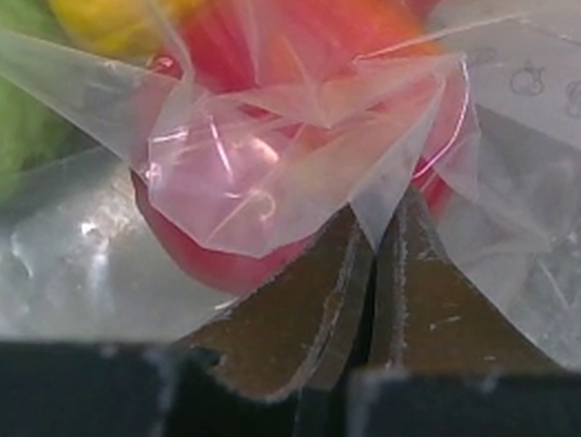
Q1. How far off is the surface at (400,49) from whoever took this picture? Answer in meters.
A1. Around 0.19 m

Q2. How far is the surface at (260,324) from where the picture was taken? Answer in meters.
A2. Around 0.09 m

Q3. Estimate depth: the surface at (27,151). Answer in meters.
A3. Around 0.22 m

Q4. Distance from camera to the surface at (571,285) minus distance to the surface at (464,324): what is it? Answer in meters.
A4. Around 0.16 m

